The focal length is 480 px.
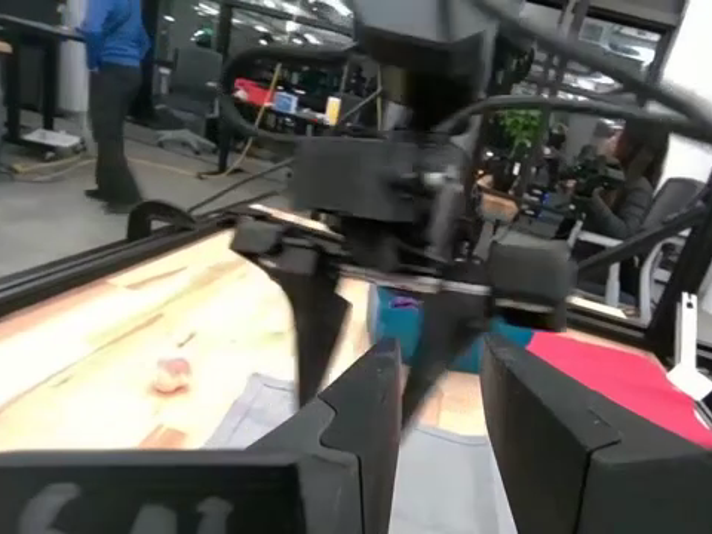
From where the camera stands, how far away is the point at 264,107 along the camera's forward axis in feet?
13.005

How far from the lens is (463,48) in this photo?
198mm

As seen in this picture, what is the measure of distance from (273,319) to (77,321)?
0.190 m

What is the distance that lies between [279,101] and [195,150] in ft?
4.164

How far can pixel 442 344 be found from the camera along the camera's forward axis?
22.6 centimetres

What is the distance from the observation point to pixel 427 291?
0.231 meters

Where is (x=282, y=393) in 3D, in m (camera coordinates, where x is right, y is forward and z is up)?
(-0.064, 0.428, -0.112)

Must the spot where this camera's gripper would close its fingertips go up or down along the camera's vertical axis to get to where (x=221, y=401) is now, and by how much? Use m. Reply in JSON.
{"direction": "down", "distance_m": 0.091}

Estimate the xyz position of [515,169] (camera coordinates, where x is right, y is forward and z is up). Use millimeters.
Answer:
(692, 2036, 421)

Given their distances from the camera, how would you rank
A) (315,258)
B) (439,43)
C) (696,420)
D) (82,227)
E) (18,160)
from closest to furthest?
(439,43)
(315,258)
(696,420)
(82,227)
(18,160)

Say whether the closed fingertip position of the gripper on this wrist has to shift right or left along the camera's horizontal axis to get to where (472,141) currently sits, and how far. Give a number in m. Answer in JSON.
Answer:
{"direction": "right", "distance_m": 0.045}

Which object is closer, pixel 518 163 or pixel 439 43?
pixel 439 43

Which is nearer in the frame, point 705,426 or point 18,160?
point 705,426

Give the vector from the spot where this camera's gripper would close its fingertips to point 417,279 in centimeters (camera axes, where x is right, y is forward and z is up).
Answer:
(1.3, 13.2, 1.4)

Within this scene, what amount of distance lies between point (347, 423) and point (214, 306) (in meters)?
0.516

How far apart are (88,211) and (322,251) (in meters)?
3.295

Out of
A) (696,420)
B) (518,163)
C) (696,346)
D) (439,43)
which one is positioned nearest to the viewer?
(439,43)

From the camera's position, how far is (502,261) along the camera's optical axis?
0.214 meters

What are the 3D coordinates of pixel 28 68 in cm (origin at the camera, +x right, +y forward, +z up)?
(-229.6, 355.9, 139.6)

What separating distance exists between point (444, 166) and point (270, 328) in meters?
0.368

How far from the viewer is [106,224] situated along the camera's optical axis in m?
2.958

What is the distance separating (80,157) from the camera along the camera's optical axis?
3873 millimetres

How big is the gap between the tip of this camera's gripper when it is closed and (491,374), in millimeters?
17

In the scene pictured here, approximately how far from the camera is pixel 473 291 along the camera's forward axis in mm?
219

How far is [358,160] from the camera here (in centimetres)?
19.9

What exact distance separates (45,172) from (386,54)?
4.053 metres

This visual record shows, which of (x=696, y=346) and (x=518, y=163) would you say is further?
(x=518, y=163)
